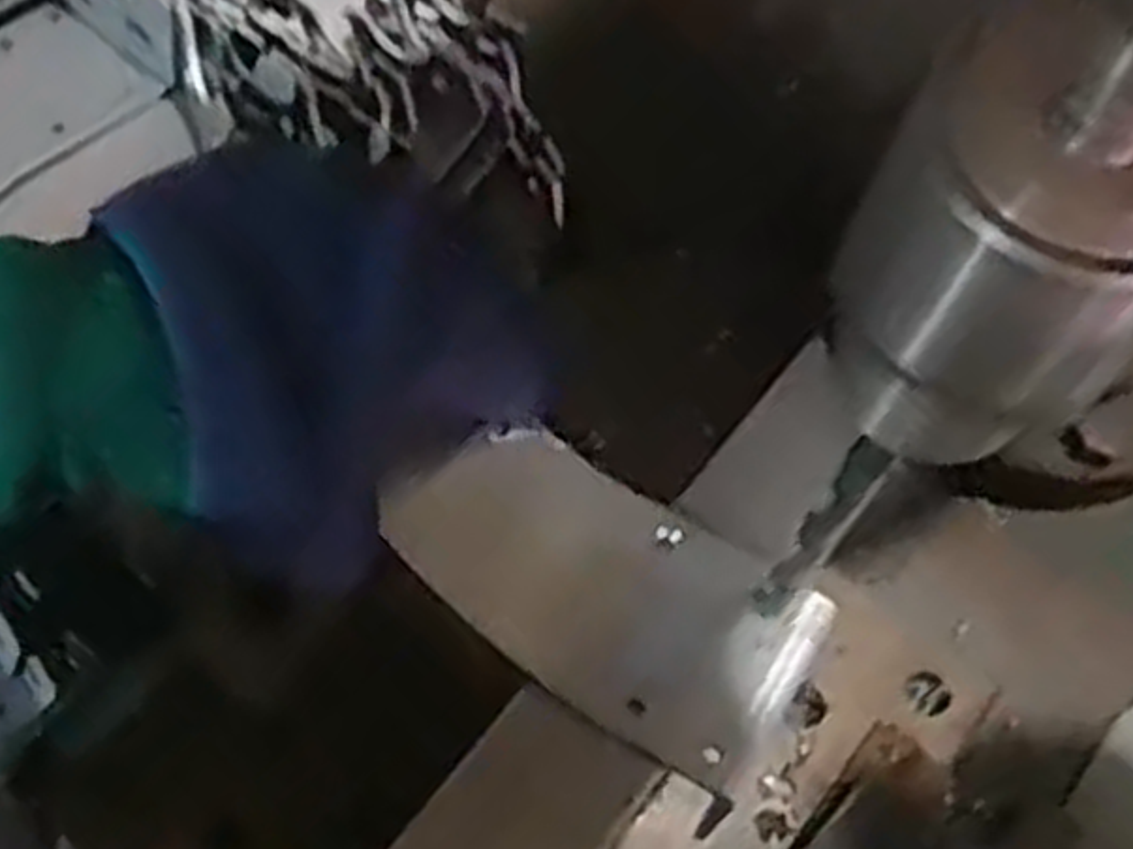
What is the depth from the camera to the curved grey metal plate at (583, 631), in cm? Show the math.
Opposite edges: (399, 487), (788, 717)
Real span across the view ≈ 11.4 cm
Span in the image = √((788 − 399)² + (717 − 487)²) = 452 px
Focal length ≈ 1420 px
Distance = focal length × real span / span in the image = 1420 × 11.4 / 452 = 35.8 cm
